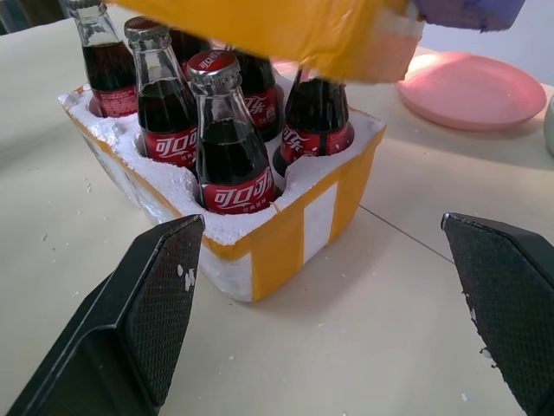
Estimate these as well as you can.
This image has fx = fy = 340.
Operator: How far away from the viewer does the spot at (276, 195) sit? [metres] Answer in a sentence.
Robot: Measured from the camera, the spot at (276, 195) is 0.24 metres away.
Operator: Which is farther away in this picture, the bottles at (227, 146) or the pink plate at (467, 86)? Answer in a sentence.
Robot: Given the bottles at (227, 146) and the pink plate at (467, 86), the farther one from the lens is the pink plate.
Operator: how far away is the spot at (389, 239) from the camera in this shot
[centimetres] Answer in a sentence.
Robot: In camera coordinates, the spot at (389, 239) has a depth of 31 centimetres.
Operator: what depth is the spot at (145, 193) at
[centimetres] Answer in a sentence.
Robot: The camera sees the spot at (145, 193) at a depth of 25 centimetres.
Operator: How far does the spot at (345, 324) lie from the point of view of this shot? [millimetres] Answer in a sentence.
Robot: From the lens, the spot at (345, 324) is about 264 millimetres away.
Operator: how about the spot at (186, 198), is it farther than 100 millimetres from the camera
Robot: Yes.
